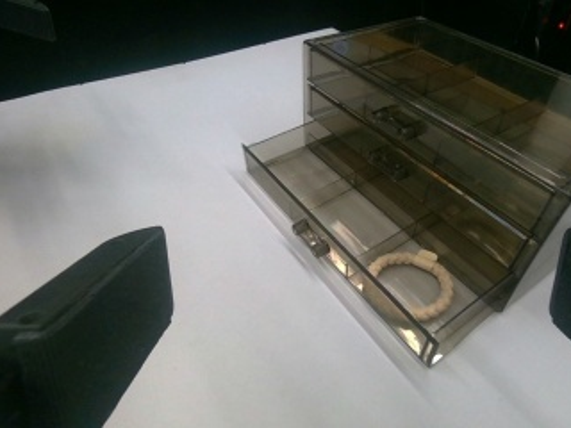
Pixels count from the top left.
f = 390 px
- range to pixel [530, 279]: 23.6 centimetres.
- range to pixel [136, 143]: 40.1 centimetres.
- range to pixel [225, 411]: 21.2 centimetres.
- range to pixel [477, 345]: 23.1 centimetres.
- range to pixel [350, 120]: 30.6 centimetres.
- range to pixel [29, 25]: 31.1 centimetres.
